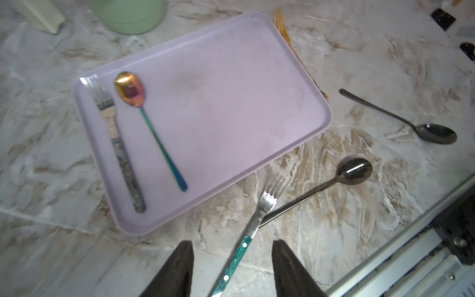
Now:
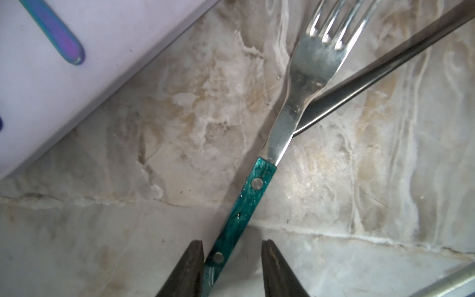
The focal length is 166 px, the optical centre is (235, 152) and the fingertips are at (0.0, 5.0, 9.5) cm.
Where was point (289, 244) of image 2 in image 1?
[255, 275]
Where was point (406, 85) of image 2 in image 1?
[295, 213]
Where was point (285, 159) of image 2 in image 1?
[255, 236]
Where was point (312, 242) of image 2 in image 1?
[265, 275]
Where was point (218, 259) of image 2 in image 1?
[226, 278]
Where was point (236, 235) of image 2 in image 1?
[234, 268]
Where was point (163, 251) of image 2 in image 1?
[200, 276]
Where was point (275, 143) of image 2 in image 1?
[252, 229]
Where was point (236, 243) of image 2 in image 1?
[234, 272]
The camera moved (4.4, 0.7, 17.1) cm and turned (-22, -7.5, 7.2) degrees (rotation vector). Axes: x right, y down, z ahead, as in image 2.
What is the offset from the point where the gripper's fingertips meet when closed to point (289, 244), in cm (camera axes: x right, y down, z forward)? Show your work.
Same point in image 1: (255, 275)
Lens distortion: small, but non-square pixels can throw off triangulation
Estimated depth ≈ 10.0 cm
Right of the camera ≈ 3.2 cm
Down from the camera ≈ 5.2 cm
From the fingertips = (right, down, depth) - fingertips = (3.2, 5.2, 10.0) - (0.0, 5.0, 9.5) = (3.2, 0.2, 0.5) cm
Between the fingers? maybe
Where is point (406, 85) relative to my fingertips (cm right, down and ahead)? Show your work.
Same point in image 1: (295, 213)
Lens distortion: small
Without the rotation = (295, 213) rotated by (22, 7.5, -7.2) degrees = (320, 139)
Shift in x = 320 - 406 = -86 px
Pixels from centre = 320 - 235 = 85 px
Depth = (focal length × move right - pixels from centre × move ahead) / shift = (166 × 4.4 - 85 × 17.1) / (-86) = (730.4 - 1453.5) / (-86) = -723.1 / (-86) = 8.4 cm
Right of the camera ≈ 8.6 cm
Down from the camera ≈ -3.2 cm
From the fingertips = (right, down, depth) - fingertips = (8.6, -3.2, 8.4) - (0.0, 5.0, 9.5) = (8.6, -8.2, -1.1) cm
Between the fingers? no
